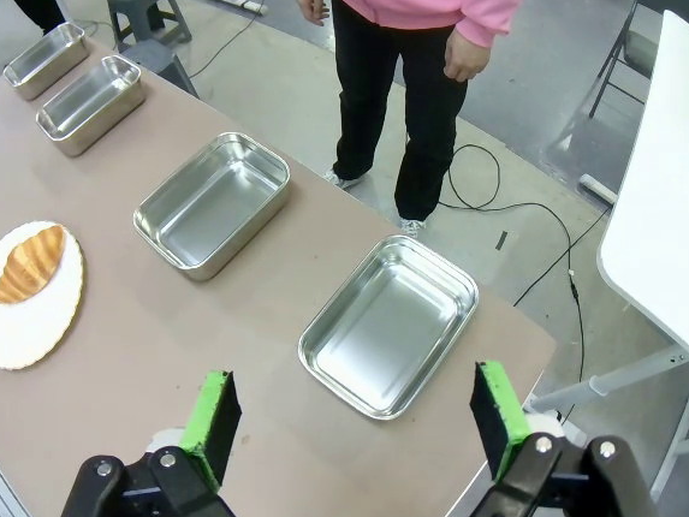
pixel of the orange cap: not found
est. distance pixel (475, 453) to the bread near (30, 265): 23.6 inches
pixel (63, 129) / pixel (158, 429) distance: 21.8 inches
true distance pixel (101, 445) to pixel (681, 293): 32.6 inches
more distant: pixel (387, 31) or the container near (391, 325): pixel (387, 31)
